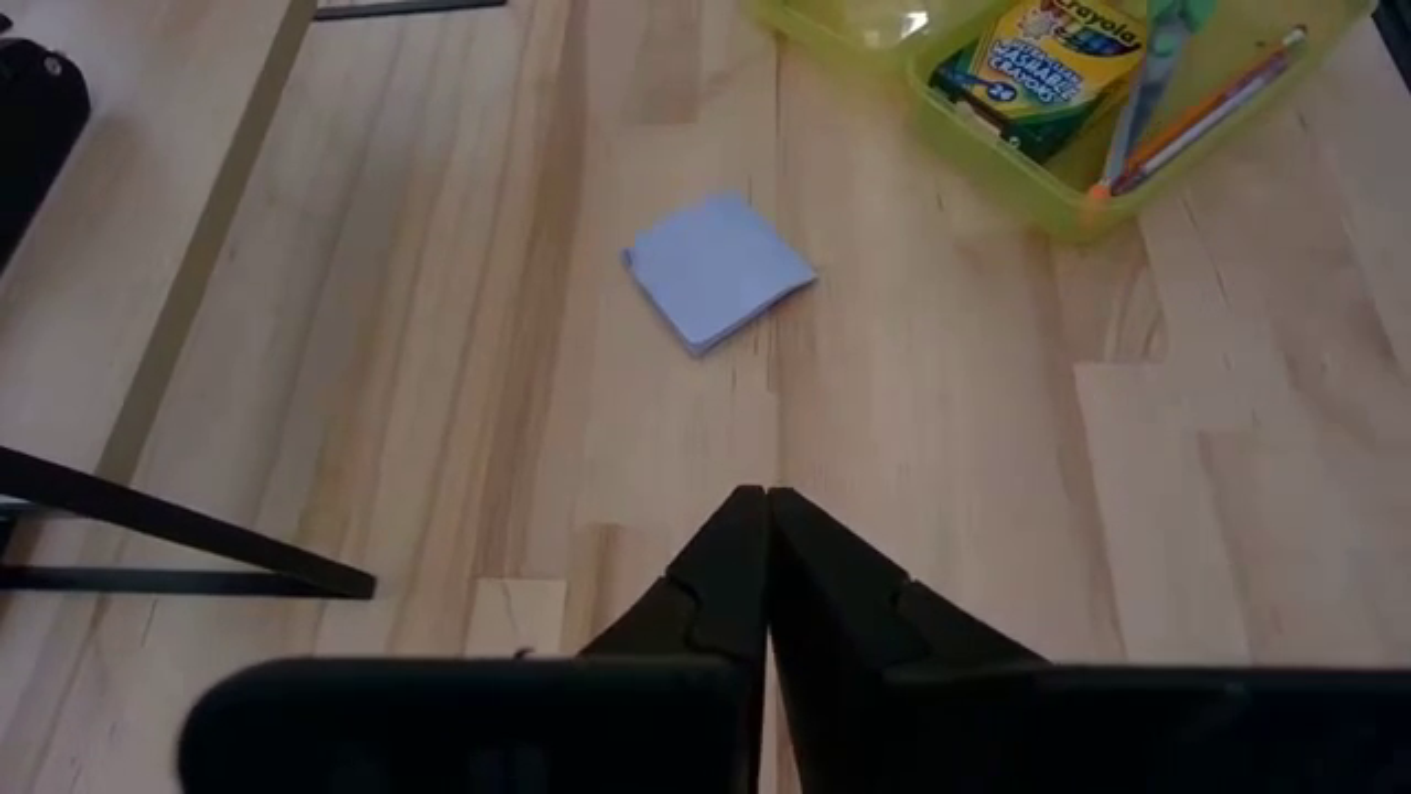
<question>Camera-to-notepad range, in cm? Number only.</question>
<answer>36.3</answer>
<question>I'd like to know the width of the notepad. Report lengths in cm. Number only.</question>
<answer>7.7</answer>
